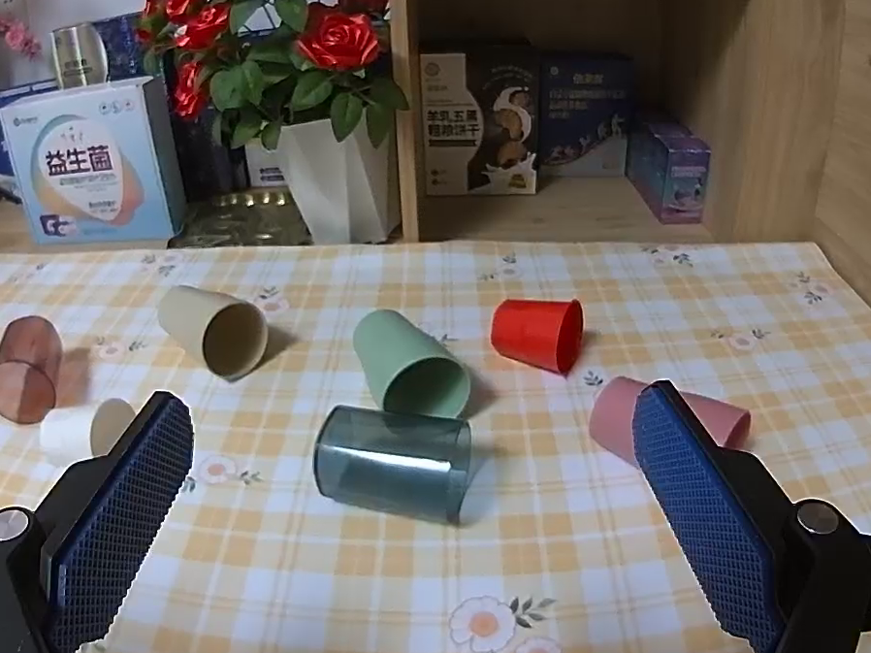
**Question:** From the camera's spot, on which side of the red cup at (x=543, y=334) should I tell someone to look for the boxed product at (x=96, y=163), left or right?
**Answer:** Left

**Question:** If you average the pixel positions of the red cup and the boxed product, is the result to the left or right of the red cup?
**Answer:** Left

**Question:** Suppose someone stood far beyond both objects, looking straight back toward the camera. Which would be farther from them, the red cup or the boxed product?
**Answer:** The red cup

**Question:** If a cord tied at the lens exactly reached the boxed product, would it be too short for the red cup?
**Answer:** No

